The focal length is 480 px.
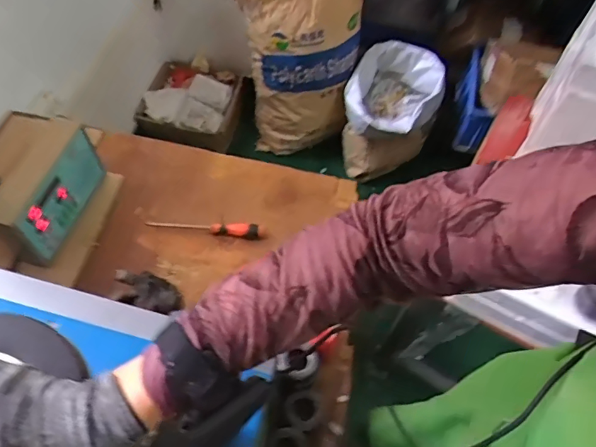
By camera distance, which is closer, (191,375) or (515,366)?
(191,375)

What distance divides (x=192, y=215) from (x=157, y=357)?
619 mm

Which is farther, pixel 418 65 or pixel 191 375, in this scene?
pixel 418 65

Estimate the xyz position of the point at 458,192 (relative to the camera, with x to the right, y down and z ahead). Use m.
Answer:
(0.099, -0.019, 0.297)

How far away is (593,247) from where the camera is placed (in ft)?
0.808

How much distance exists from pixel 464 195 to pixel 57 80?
147.7 centimetres

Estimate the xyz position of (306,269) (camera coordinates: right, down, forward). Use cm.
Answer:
(0.6, 3.2, 33.2)

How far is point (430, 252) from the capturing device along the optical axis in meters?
0.306

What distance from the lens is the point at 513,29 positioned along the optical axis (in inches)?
68.95

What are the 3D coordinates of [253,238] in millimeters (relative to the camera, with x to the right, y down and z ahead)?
(-84, 28, 910)

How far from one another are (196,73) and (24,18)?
0.547 meters

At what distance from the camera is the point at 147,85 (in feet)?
5.589

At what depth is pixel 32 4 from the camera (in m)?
1.319

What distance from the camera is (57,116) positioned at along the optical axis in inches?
43.56

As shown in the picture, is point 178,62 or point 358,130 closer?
point 358,130

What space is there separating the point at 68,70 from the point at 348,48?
2.833 ft

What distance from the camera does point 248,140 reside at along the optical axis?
1.812m

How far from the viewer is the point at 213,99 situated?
67.32 inches

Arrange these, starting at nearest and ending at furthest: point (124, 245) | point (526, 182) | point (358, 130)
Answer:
point (526, 182), point (124, 245), point (358, 130)

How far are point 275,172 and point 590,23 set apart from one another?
62.1 cm

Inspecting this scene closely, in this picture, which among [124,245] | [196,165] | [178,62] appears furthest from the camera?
[178,62]

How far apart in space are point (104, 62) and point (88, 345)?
1.226 m

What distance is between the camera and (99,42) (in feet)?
4.977
